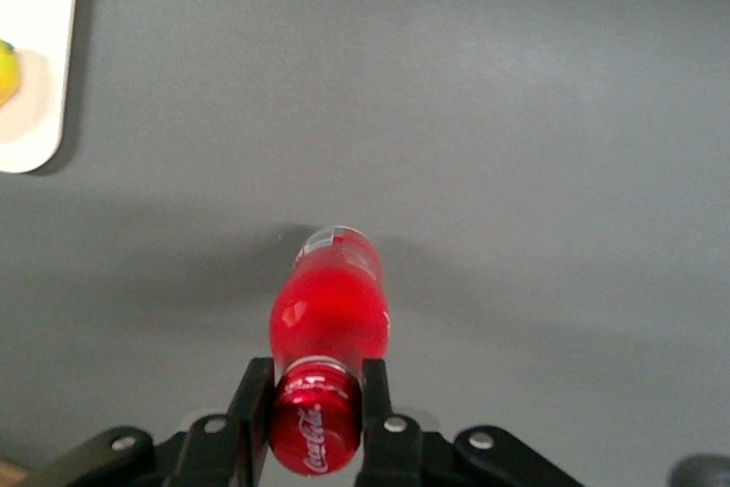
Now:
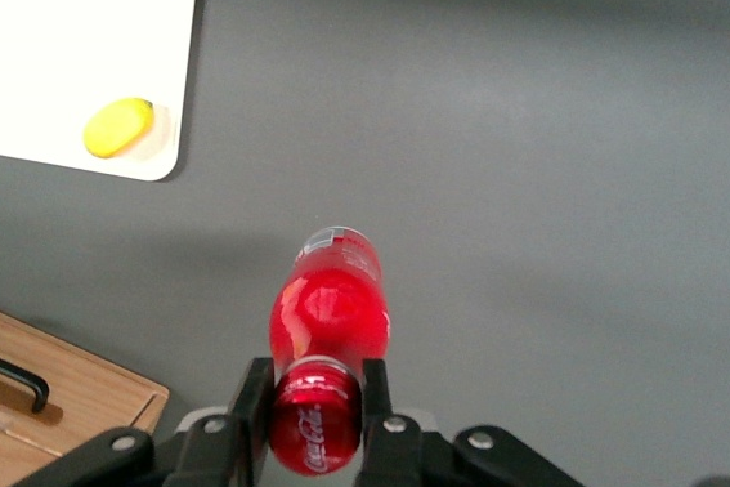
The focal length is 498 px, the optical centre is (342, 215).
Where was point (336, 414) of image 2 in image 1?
moved
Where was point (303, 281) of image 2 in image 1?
moved
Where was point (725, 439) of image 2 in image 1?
out of view
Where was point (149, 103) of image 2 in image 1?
[8, 46]
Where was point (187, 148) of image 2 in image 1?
[77, 123]
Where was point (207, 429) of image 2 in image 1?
on the gripper
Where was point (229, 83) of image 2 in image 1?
[146, 21]
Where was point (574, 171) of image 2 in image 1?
[668, 184]
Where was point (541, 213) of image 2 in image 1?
[615, 243]
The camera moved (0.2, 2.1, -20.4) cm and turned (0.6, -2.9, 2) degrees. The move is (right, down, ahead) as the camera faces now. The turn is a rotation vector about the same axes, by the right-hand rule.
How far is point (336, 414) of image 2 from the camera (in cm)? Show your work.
In image 1: it moved, so can't triangulate
Depth by eye ≈ 12.9 cm
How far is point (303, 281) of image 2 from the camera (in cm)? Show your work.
In image 1: it moved, so can't triangulate
Depth by eye ≈ 19.6 cm
